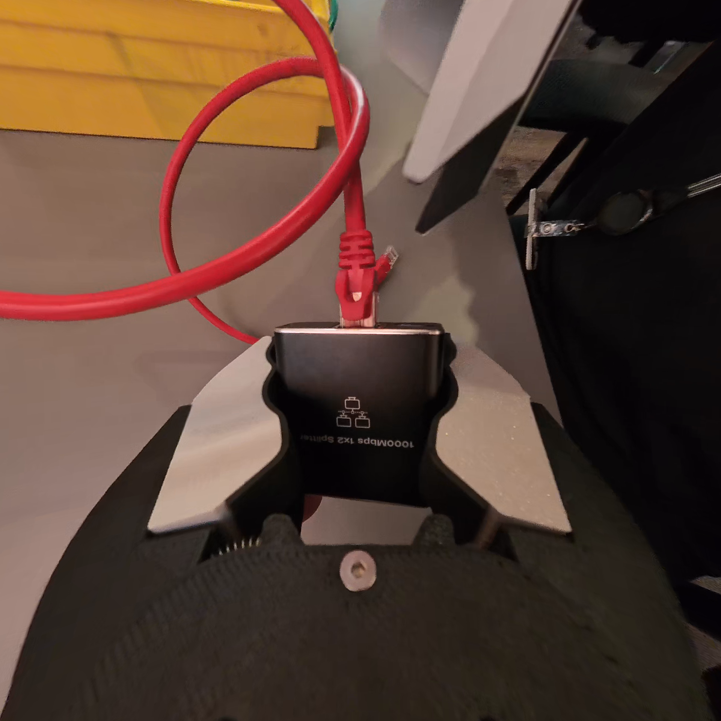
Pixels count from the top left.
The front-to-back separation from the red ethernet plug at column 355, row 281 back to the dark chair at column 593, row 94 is 22.8 centimeters.
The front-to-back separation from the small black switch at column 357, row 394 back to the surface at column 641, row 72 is 24.9 centimeters.
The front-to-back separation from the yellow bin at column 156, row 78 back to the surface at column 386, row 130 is 9.4 centimeters.
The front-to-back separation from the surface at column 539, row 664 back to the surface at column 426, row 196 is 25.8 centimeters.
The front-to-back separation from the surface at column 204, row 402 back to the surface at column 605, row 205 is 14.4 centimeters.
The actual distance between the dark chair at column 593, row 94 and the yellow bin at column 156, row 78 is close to 41.4 centimeters.
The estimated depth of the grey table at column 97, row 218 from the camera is 23.9 centimeters.
